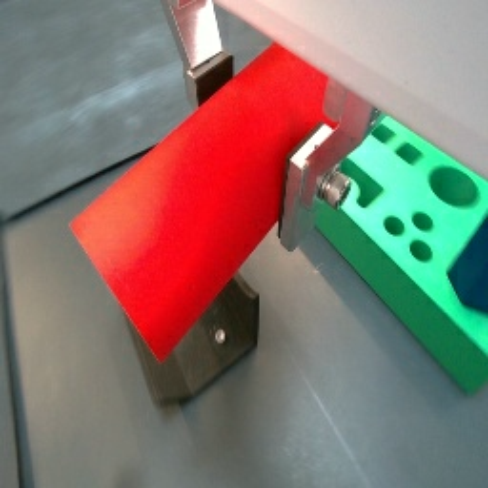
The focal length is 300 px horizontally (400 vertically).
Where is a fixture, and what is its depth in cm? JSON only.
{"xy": [201, 344], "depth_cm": 30.4}
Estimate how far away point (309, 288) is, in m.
0.34
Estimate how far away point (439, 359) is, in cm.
28.8
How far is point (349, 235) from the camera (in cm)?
33.1
